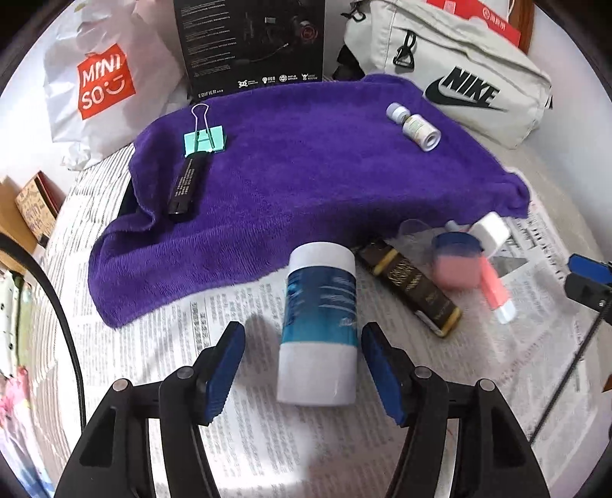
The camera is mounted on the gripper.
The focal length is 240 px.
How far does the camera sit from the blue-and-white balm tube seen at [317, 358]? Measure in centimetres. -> 9.2 centimetres.
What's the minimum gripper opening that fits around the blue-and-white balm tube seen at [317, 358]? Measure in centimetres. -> 3.3 centimetres.
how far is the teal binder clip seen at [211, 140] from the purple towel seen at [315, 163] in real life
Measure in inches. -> 4.1 inches.
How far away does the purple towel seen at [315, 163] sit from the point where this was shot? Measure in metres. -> 0.185 metres.
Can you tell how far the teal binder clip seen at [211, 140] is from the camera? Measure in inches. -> 7.5 inches.
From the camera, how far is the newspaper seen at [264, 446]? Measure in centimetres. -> 9.3 centimetres.
